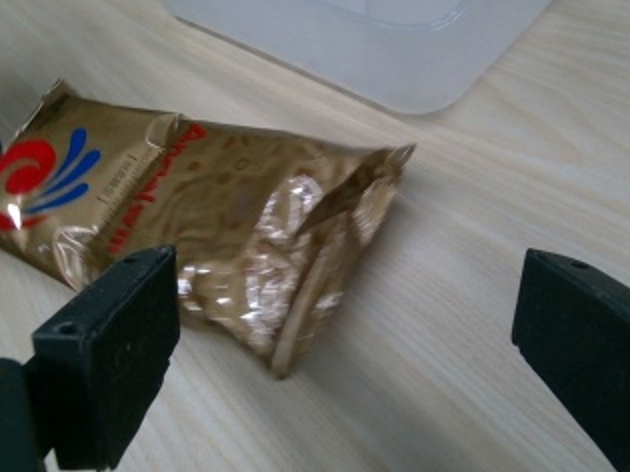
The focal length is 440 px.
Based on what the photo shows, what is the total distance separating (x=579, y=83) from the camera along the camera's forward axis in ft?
0.617

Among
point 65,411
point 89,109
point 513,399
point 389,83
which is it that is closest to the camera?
point 65,411

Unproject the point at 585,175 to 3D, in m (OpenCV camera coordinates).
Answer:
(0.101, -0.023, 0.165)

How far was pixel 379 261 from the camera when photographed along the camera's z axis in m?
0.162

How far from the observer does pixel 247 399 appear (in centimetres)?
14.5

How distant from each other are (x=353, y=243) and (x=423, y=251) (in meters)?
0.029

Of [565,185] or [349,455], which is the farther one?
[565,185]

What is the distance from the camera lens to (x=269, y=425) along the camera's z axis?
0.456 ft

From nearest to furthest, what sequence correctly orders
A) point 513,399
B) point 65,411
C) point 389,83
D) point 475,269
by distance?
point 65,411 → point 513,399 → point 475,269 → point 389,83

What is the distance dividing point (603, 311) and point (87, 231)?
0.168 m

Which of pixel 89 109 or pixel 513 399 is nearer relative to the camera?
pixel 513 399

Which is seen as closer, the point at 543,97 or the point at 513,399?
the point at 513,399

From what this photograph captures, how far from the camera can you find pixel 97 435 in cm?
6.2

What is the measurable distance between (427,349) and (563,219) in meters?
0.069

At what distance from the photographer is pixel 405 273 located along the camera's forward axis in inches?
6.20

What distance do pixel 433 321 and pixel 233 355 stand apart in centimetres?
7.0

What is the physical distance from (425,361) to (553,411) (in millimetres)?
38

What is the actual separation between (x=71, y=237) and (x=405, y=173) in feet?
0.448

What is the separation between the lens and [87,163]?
185 mm

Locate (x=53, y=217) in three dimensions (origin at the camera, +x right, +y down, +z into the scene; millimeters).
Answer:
(-107, -8, 174)

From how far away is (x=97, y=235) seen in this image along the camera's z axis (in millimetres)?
168

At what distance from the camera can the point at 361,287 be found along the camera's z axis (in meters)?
0.158

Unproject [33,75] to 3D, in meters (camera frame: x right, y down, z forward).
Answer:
(-0.187, -0.107, 0.281)
